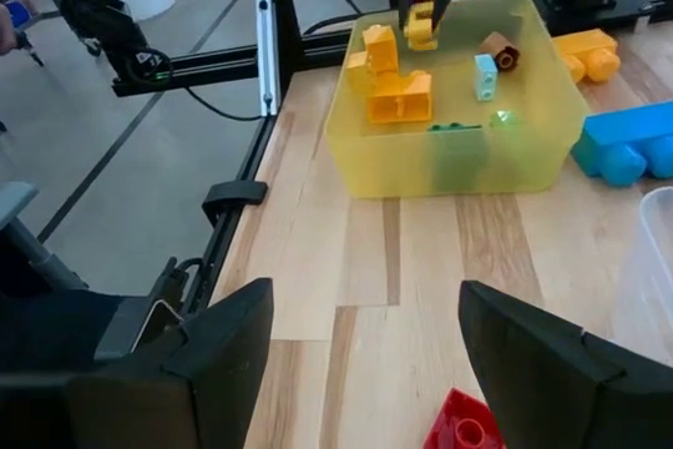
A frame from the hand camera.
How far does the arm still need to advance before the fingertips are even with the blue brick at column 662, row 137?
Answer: 20.2 centimetres.
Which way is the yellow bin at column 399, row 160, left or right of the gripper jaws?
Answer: Right.
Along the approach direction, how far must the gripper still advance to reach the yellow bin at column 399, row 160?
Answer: 21.2 centimetres.
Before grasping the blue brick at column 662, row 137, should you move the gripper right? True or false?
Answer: True.
